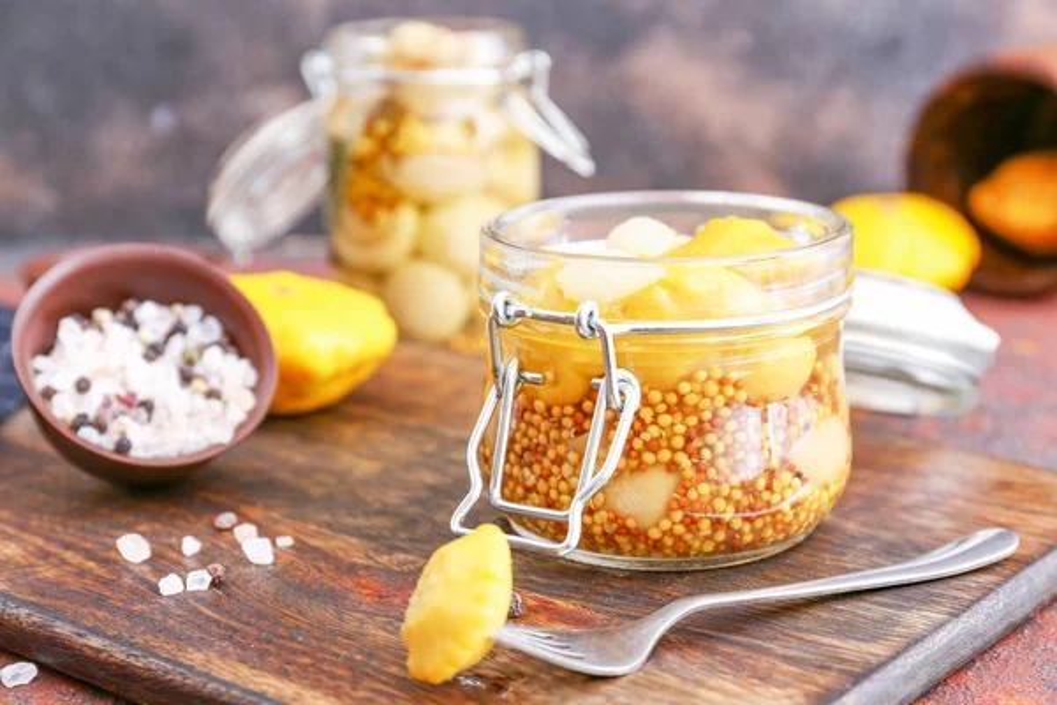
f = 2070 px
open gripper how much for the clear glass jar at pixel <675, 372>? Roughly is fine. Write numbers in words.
Ninety-three millimetres

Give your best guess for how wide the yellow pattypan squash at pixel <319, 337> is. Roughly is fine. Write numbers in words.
Forty-six millimetres

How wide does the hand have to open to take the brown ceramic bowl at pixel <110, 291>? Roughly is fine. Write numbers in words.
Seventy-five millimetres

